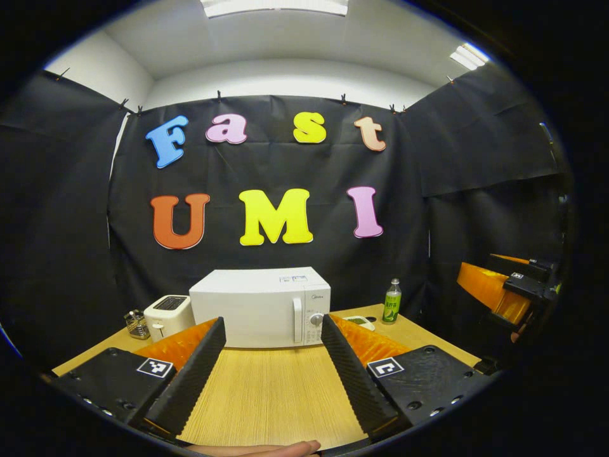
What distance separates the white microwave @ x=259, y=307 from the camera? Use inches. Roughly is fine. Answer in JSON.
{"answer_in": 19}
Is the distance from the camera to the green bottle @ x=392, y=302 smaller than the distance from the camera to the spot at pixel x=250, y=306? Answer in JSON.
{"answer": false}
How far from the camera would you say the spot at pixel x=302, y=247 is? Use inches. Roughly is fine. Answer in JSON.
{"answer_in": 37}
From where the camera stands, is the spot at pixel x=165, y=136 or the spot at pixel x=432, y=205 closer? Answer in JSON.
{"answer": "spot at pixel x=165, y=136"}
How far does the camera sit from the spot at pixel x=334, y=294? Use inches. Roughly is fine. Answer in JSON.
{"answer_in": 37}
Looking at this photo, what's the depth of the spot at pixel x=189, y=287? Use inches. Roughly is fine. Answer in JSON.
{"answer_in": 32}
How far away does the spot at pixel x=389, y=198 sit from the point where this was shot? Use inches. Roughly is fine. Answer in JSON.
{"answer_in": 41}
